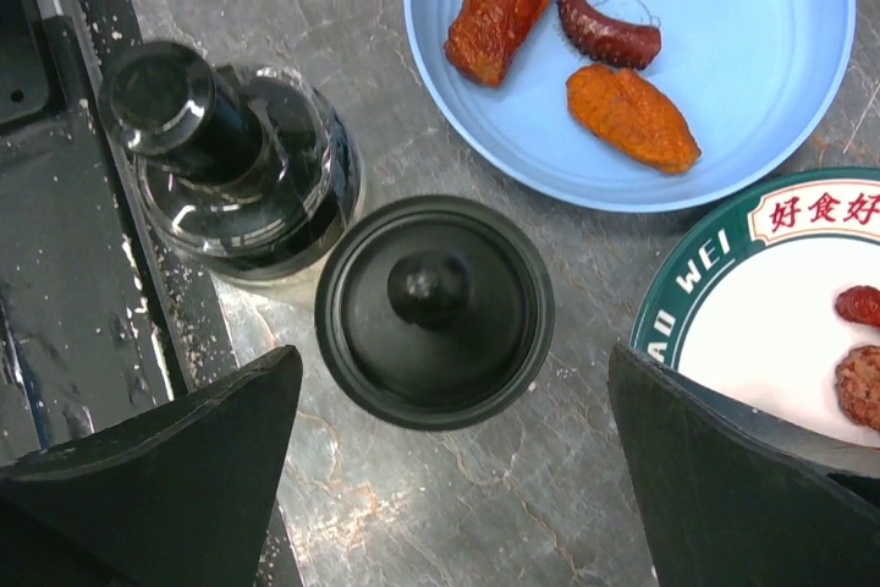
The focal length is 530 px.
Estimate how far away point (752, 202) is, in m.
0.226
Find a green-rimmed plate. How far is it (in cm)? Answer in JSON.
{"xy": [825, 231], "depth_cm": 23.7}
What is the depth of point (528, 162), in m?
0.243
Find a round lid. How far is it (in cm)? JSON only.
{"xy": [433, 287], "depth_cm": 9.5}
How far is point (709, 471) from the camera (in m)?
0.090
